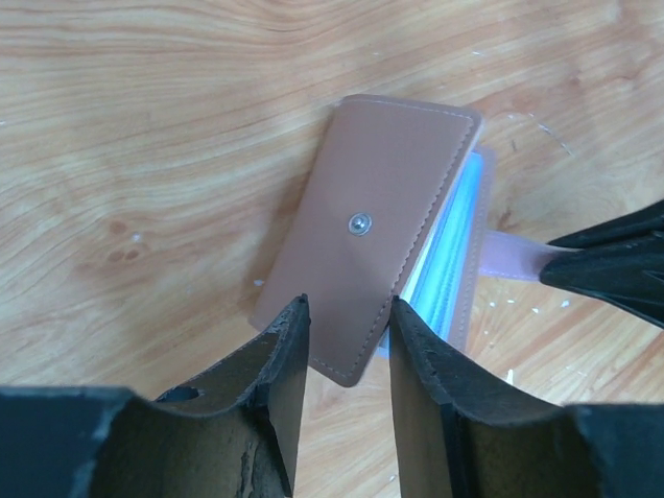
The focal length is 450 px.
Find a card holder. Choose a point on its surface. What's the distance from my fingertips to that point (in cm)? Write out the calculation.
Where the fingertips would meet: at (349, 308), depth ≈ 14.9 cm
Card holder: at (399, 141), depth ≈ 17.0 cm
Forward = object depth - fingertip depth = 17.0 - 14.9 = 2.1 cm
Right of the fingertips ≈ 1.8 cm
Down from the fingertips ≈ -6.0 cm
Total distance = √(forward² + right² + down²) = √(2.1² + 1.8² + (-6.0)²) = 6.6 cm
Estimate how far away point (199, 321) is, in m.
0.182
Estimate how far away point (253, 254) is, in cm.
19.2
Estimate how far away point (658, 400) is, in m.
0.327
